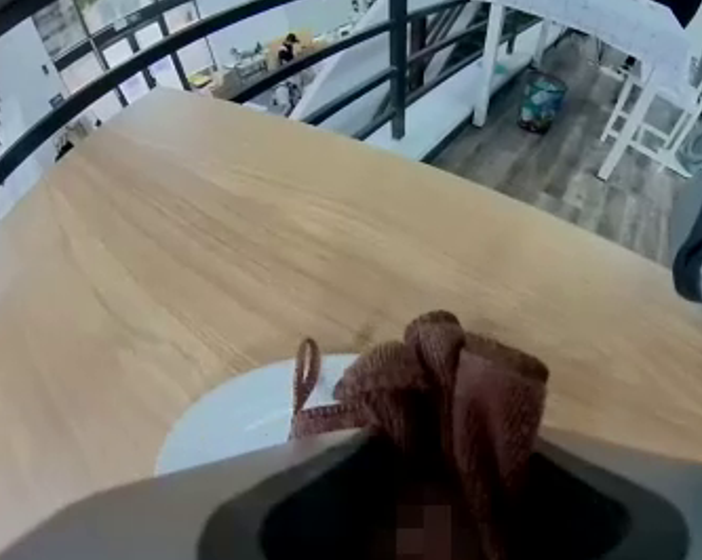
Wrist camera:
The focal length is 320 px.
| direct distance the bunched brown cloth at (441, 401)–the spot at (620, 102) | 80.3 inches |
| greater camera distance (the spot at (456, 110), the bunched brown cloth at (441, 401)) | the spot at (456, 110) |
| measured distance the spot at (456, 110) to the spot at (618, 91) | 59.3 inches |
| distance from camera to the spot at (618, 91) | 61.4 inches |
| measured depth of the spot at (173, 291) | 9.0 inches |
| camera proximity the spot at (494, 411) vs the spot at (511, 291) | the spot at (494, 411) |
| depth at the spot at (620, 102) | 46.2 inches |
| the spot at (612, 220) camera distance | 40.6 inches |
